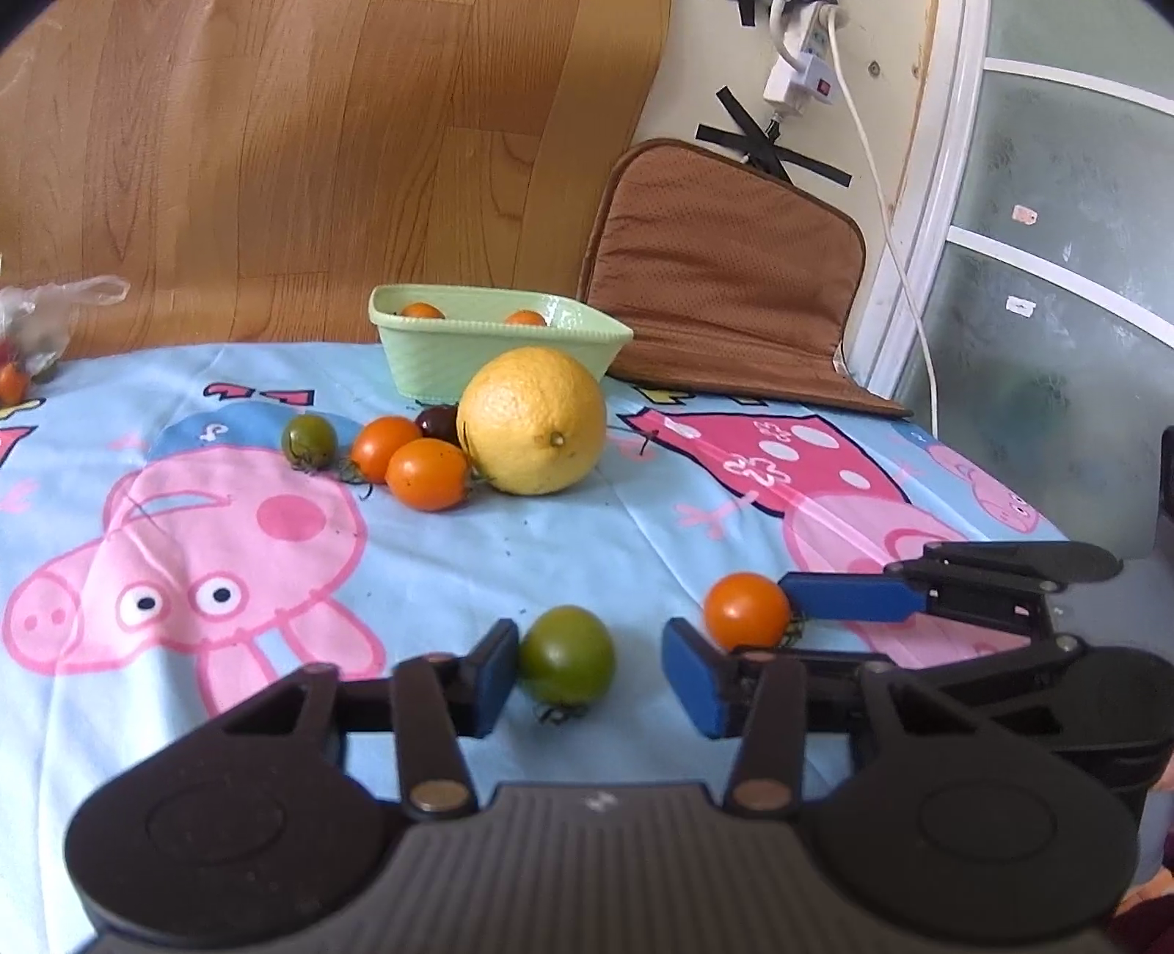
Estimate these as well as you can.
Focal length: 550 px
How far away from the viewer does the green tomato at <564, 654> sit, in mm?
143 mm.
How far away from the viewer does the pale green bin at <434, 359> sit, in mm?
305 mm.
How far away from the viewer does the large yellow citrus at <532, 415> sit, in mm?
214 mm.
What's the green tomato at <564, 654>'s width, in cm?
2.7 cm.
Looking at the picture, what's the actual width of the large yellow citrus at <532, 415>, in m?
0.064 m.
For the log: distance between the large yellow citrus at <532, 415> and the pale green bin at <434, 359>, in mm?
126 mm.
